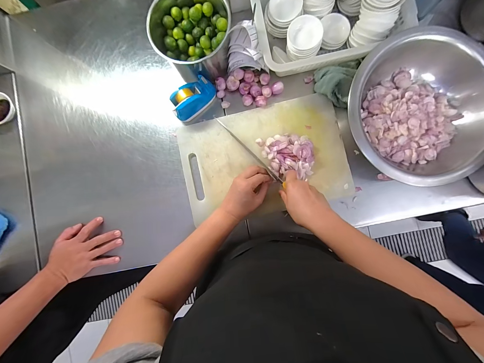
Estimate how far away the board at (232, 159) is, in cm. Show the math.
Opposite edges: (184, 179), (344, 145)
True size ≈ 40.4 cm
Apparent size = √((344 - 184)² + (179 - 145)²) = 164 px
Focal length ≈ 210 px
Distance = focal length · true size / apparent size = 210 · 40.4 / 164 = 51.7 cm
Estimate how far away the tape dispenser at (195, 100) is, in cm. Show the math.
Opposite edges: (174, 114), (213, 84)
True size ≈ 11.9 cm
Apparent size = √((213 - 174)² + (114 - 84)²) = 49 px
Distance = focal length · true size / apparent size = 210 · 11.9 / 49 = 51.0 cm
